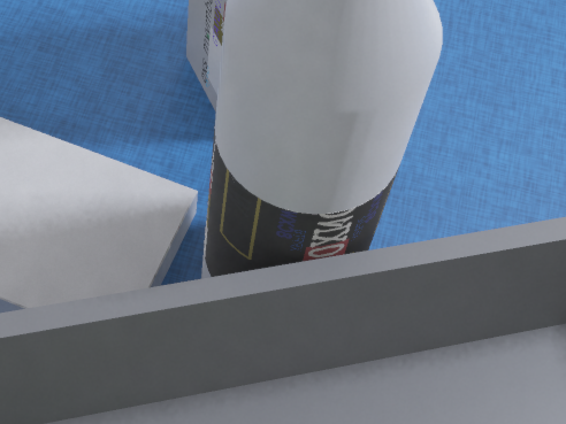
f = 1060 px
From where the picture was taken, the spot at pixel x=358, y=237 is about 506 millimeters away.
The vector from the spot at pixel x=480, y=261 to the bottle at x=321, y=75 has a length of 164 millimeters.
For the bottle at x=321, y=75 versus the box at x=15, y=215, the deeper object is the box.
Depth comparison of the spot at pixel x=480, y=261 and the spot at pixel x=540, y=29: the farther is the spot at pixel x=540, y=29.
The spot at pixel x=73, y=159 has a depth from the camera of 620 millimeters.
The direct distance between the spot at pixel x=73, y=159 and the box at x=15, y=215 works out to 49 millimeters.
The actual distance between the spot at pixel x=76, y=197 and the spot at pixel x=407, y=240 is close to 200 millimeters.
